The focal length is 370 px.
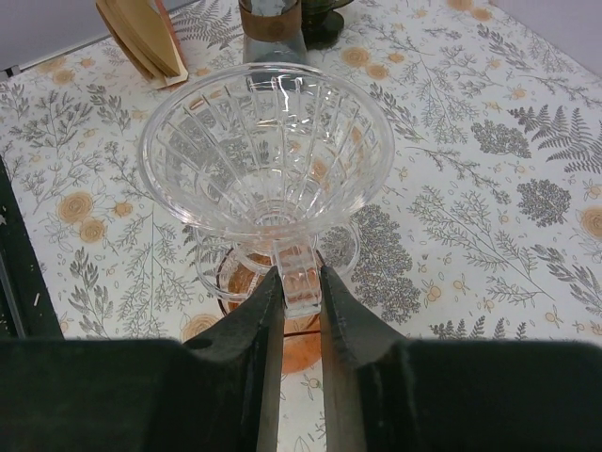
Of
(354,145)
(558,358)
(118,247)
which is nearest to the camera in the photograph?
(558,358)

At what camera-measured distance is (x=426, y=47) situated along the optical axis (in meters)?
0.515

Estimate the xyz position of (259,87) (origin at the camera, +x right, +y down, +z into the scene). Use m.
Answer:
(-0.023, -0.071, 0.184)

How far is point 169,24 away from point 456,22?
409 mm

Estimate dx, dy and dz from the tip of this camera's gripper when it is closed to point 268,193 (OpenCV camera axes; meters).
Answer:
(-0.018, -0.039, 0.054)

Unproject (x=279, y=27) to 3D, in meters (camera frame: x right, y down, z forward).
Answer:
(-0.027, -0.222, 0.403)

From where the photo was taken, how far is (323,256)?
1.169ft

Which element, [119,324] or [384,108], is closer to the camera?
[119,324]

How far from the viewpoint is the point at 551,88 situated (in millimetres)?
475

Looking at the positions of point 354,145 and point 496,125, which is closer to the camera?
point 354,145

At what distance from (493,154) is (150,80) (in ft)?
1.478

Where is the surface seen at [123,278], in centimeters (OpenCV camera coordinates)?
(-18.5, 4.9, 37.5)

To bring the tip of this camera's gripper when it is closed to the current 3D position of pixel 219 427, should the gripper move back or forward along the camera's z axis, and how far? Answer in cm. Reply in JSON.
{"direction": "back", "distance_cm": 10.1}

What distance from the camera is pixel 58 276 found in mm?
377

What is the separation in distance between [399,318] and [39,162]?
454 mm

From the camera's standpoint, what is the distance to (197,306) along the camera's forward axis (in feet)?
1.182

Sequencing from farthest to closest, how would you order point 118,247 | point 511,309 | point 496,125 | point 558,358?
point 496,125 → point 118,247 → point 511,309 → point 558,358

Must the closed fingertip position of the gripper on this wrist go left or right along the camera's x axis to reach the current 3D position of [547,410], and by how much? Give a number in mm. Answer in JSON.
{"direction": "right", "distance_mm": 21}

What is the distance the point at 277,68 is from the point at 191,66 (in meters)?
0.388

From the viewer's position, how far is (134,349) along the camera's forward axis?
1.31 inches

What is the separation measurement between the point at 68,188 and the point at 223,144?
1.097ft

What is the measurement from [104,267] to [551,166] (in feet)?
1.668

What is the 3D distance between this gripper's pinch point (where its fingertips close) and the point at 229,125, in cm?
8.8

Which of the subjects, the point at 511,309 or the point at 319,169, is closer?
the point at 319,169

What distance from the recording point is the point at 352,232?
0.370m

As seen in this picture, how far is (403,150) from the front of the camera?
437 mm

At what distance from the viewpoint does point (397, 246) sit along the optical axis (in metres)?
0.383
